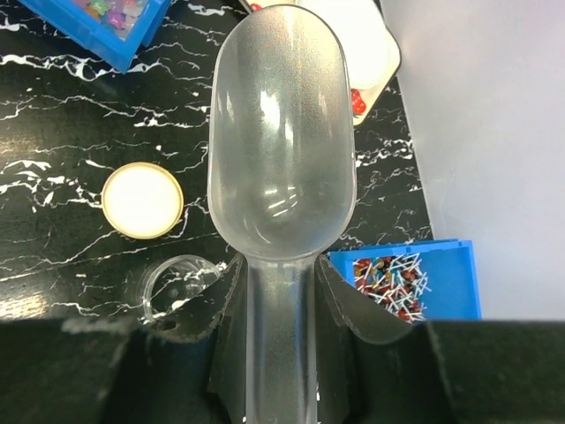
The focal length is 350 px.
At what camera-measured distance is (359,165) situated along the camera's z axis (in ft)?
1.973

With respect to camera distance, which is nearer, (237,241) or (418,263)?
(237,241)

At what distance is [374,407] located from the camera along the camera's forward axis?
50 mm

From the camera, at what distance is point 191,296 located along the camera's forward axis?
0.407 meters

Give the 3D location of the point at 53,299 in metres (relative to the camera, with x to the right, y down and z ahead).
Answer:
(-0.226, 0.081, 0.332)

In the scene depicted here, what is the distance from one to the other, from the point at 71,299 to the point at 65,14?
0.896 feet

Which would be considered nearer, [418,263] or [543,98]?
[543,98]

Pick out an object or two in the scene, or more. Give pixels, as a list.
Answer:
- clear plastic scoop (282, 132)
- open clear jar (177, 287)

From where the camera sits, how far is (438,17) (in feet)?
2.018

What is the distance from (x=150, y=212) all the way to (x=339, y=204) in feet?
0.992

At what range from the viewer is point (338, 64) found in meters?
0.153

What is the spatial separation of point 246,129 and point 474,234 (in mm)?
617

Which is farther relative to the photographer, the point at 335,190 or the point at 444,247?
the point at 444,247

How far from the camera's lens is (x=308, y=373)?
0.131m

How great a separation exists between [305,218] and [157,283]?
0.999 ft

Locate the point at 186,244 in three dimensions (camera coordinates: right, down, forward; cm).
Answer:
(-11.9, 3.4, 41.3)

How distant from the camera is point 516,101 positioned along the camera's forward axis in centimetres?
54.1

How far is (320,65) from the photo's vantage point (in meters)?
0.150
